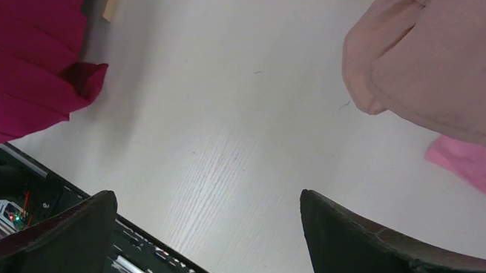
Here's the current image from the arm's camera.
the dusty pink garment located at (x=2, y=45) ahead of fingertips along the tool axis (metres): 0.273
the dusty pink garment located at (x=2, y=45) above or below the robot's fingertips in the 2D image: above
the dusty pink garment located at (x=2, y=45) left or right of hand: left
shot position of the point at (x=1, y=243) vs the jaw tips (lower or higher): lower
